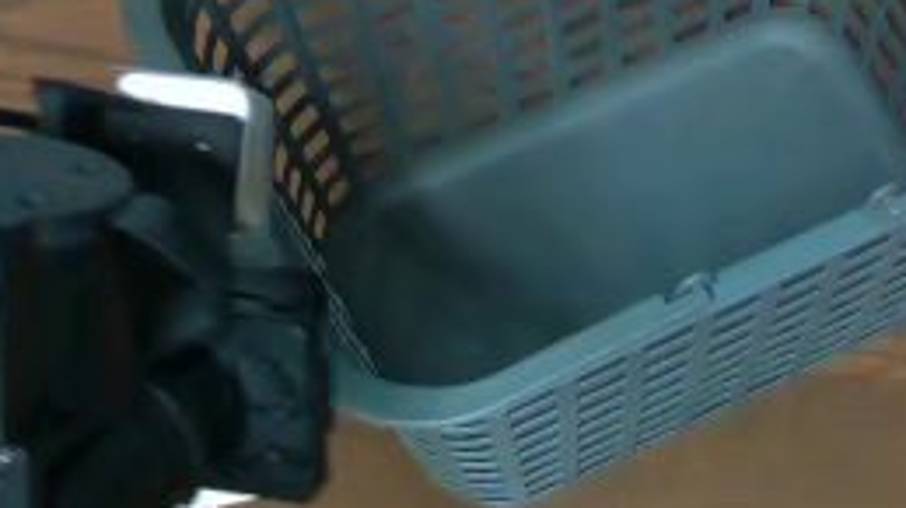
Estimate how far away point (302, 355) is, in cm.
49.4
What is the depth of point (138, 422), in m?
0.45
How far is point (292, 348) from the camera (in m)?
0.49
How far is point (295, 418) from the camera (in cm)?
50.4
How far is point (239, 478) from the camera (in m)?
0.52
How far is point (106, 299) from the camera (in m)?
0.40
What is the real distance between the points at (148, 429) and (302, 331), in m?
0.06
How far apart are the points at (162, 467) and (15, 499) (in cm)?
7.4
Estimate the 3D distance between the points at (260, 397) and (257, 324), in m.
0.03
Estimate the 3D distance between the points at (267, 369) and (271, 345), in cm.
0.9
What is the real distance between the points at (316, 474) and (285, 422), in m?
0.02
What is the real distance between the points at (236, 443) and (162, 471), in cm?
5.7
